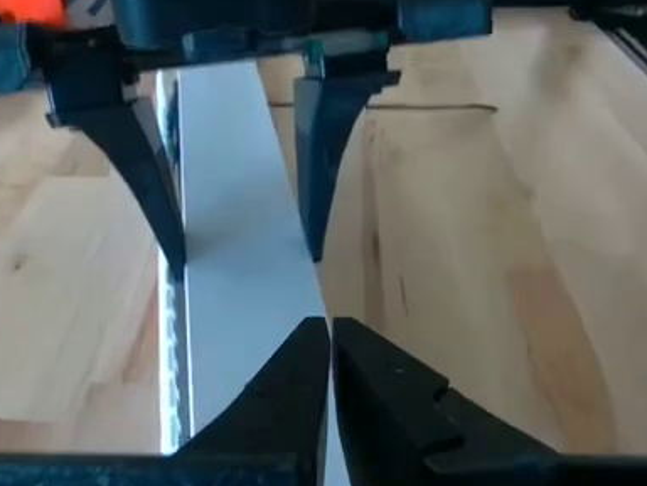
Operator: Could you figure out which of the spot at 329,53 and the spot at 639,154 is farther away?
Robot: the spot at 639,154
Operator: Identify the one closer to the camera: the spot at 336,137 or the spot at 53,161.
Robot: the spot at 336,137
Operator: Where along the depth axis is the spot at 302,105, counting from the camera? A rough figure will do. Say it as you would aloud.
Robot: two hundred one millimetres
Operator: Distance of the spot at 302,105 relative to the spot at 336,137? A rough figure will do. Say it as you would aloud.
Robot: eighteen millimetres
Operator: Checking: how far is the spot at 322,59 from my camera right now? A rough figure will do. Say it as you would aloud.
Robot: one hundred eighty-two millimetres
